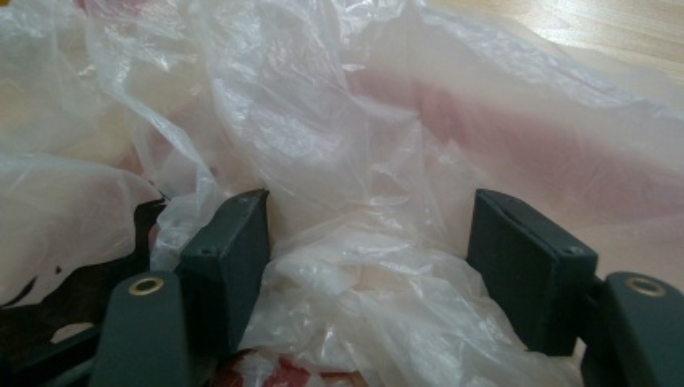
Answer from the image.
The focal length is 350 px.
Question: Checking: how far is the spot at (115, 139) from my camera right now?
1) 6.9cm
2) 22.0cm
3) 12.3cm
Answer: 3

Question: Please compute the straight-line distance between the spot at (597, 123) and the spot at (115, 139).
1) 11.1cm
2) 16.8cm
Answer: 2

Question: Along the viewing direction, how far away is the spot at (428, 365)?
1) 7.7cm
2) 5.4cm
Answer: 1

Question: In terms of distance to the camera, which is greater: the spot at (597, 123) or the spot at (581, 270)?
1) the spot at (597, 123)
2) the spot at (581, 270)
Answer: 1

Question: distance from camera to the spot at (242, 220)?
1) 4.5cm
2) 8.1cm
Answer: 2

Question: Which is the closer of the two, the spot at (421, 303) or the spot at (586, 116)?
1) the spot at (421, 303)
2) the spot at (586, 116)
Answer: 1

